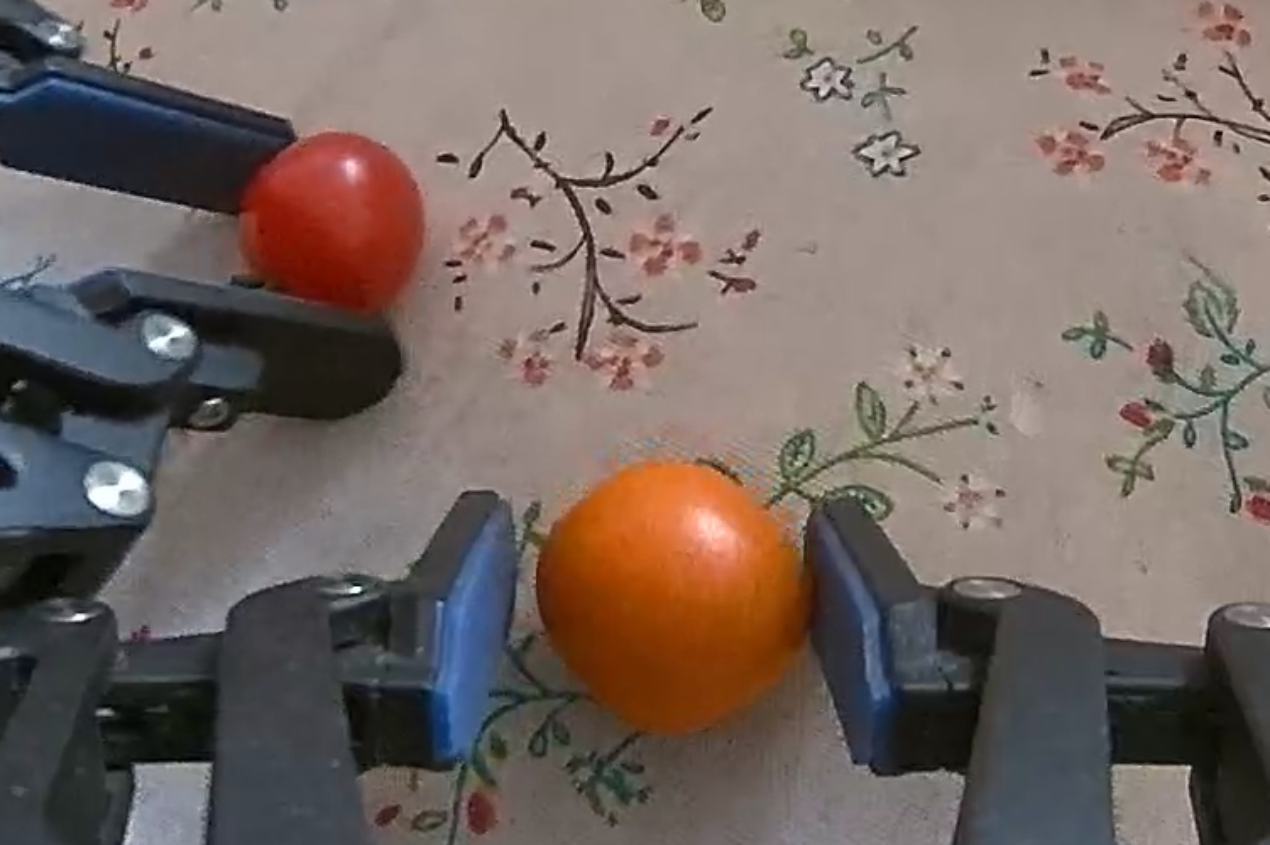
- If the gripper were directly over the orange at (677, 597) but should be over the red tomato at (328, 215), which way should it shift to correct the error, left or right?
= left
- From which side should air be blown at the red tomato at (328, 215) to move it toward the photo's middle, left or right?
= left
